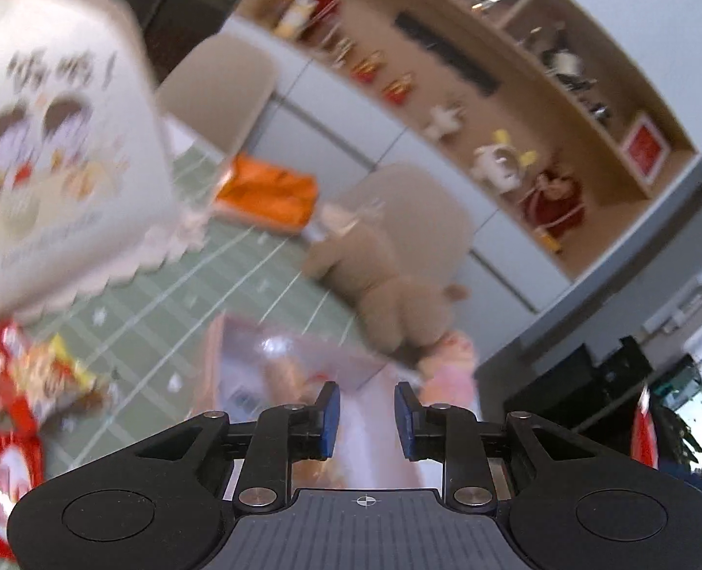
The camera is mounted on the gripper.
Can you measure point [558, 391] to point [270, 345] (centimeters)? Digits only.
207.2
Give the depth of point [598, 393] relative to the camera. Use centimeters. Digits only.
168.5
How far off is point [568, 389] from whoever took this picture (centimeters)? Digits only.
177.6
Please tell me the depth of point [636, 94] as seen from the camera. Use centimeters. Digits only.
94.9
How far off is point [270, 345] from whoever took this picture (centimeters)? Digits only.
33.4
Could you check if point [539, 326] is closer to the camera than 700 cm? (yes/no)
Yes.
